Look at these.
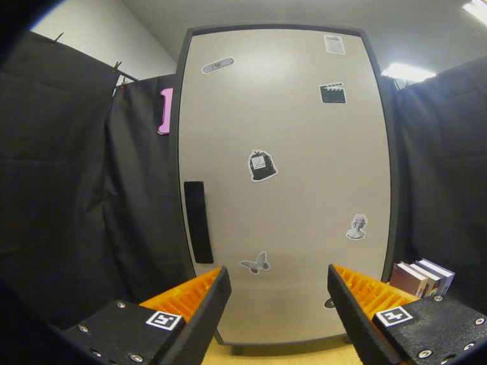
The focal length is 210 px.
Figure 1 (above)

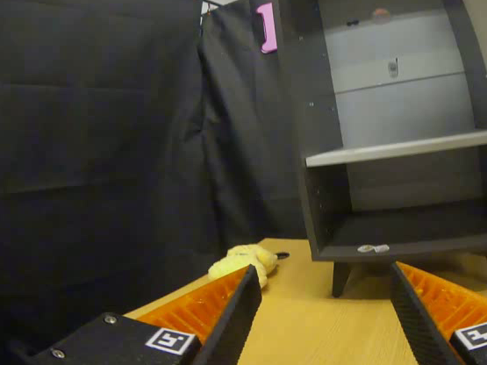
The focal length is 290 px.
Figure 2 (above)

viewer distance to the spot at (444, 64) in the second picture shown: 50 cm
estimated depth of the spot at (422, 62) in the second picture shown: 53 cm
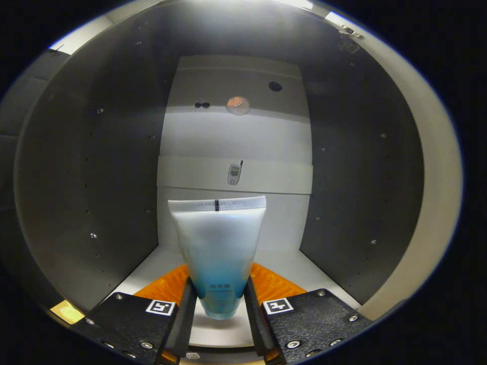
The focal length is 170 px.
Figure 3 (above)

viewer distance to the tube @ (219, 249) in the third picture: 8 cm
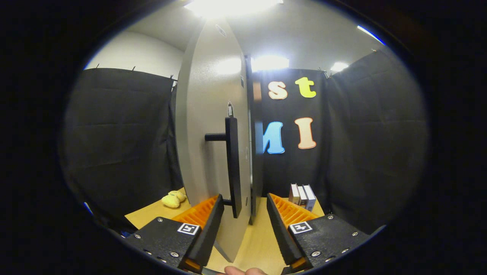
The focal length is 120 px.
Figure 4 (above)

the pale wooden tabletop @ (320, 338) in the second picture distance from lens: 40 cm
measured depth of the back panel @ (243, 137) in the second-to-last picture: 34 cm
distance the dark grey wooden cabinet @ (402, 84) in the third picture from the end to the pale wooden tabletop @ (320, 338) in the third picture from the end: 66 cm
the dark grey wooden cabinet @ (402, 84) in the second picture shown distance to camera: 57 cm
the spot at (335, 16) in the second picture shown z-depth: 64 cm
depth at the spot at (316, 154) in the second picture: 52 cm
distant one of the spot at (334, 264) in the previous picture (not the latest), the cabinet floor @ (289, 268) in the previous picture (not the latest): the cabinet floor @ (289, 268) in the previous picture (not the latest)
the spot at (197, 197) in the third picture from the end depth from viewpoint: 112 cm
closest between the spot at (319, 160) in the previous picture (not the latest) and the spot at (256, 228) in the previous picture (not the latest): the spot at (256, 228) in the previous picture (not the latest)
